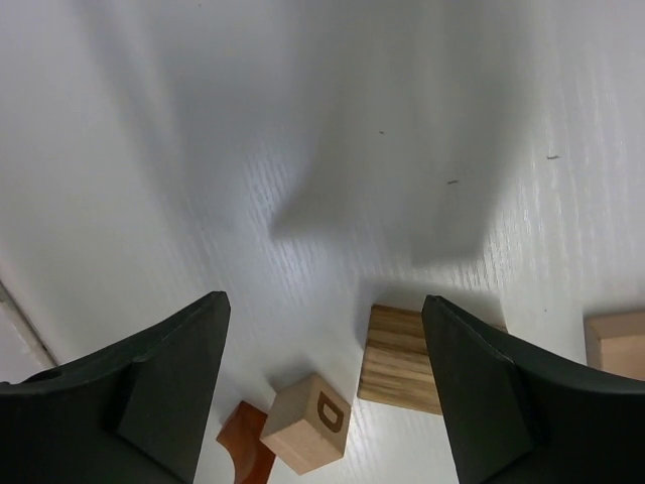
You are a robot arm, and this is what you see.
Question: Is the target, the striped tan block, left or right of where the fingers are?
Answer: right

